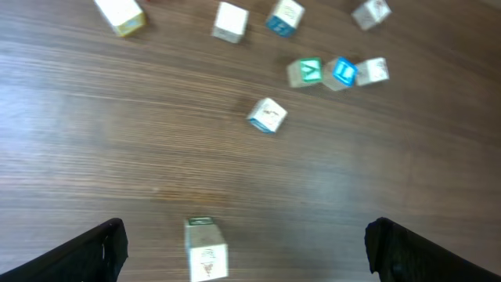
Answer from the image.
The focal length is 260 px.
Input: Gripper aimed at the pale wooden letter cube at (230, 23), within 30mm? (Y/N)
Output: N
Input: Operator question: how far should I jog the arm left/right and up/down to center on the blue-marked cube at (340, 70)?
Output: Shift it 115mm right and 11mm up.
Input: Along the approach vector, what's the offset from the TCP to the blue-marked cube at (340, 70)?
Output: Around 263mm forward.
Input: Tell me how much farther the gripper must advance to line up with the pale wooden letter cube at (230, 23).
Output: Approximately 241mm.
